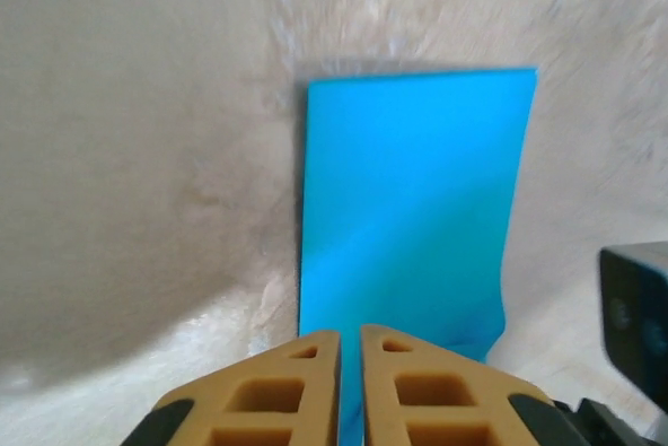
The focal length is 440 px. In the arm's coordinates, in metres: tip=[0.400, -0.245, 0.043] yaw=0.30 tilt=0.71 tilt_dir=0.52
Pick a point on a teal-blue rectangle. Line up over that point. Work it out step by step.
Teal-blue rectangle: pixel (410, 210)
Going straight down, the gripper lands at: (286, 298)
Error right in the picture: about 0.042 m
Error up in the picture: about 0.014 m
Picture right, in the arm's axes = (cos(yaw), sin(yaw)) = (cos(0.30), sin(0.30)) = (0.955, 0.296)
Picture up, in the arm's axes = (-sin(yaw), cos(yaw)) = (-0.296, 0.955)
Move = error right * picture right + error up * picture up = 0.042 * (0.955, 0.296) + 0.014 * (-0.296, 0.955) = (0.036, 0.026) m
New position = tip + move = (0.400, -0.245) + (0.036, 0.026) = (0.436, -0.219) m
Length of the move = sqrt(0.036^2 + 0.026^2) = 0.044 m
Lined up to begin with (within 0.02 m)? 0.044 >= 0.02, so no
